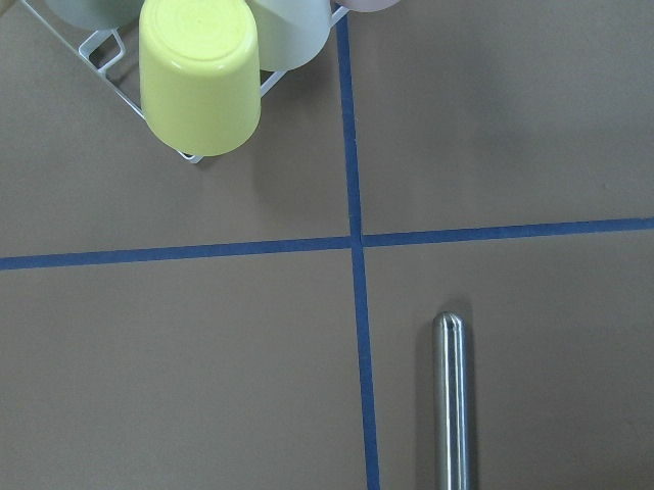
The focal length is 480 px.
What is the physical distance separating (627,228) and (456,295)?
0.15 meters

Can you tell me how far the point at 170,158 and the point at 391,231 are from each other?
190 millimetres

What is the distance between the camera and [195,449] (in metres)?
0.37

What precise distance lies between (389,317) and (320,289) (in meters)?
0.06

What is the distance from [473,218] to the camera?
1.263 feet

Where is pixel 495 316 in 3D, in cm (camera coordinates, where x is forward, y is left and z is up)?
(38.0, -13.4, -5.5)

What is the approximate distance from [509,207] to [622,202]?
9.3 cm

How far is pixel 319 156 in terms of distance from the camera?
1.274 feet

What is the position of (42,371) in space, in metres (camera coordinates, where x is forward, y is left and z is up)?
(0.376, 0.226, -0.098)

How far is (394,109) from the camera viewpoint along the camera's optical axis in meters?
0.39

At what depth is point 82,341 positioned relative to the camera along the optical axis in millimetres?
378

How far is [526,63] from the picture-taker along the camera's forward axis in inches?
15.51

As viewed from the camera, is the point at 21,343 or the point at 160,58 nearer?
the point at 160,58

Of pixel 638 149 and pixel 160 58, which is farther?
pixel 638 149

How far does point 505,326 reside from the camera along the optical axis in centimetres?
37.9

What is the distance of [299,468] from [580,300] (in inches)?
10.22

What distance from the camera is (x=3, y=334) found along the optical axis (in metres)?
0.38

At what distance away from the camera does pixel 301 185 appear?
15.23 inches

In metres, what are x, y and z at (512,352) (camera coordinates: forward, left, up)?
(0.378, -0.147, -0.084)

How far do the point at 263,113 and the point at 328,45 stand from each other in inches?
3.12

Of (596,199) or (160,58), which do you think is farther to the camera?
(596,199)
